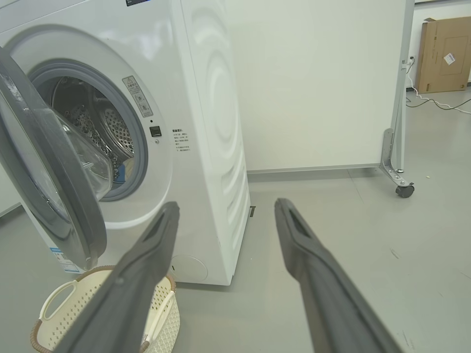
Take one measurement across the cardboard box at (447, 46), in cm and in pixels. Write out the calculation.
Actual size ~ 64.6 cm
Edges: (441, 91), (451, 19)
Size in the image = sqrt((451 - 441)**2 + (91 - 19)**2) = 73 px
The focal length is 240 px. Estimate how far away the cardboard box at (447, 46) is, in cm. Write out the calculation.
Depth = focal length * actual size / size in the image = 240 * 64.6 / 73 = 212.4 cm
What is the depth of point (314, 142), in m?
1.089
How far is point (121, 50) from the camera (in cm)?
41.9
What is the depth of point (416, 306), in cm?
54.7
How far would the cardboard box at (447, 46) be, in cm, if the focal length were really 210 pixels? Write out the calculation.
Depth = focal length * actual size / size in the image = 210 * 64.6 / 73 = 185.8 cm
